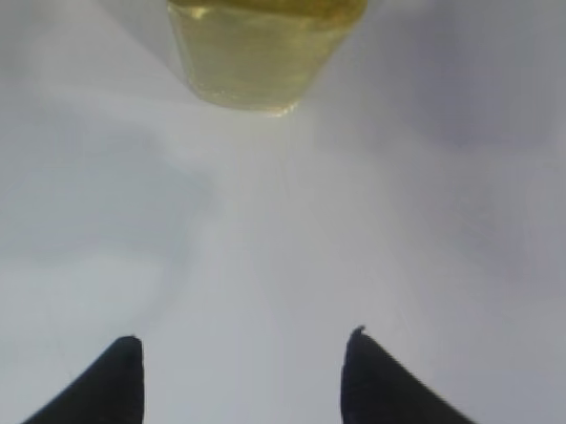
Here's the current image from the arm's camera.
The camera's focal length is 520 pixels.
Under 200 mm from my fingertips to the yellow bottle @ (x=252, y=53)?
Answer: Yes
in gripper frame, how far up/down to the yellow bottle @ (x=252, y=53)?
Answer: Up by 68 mm
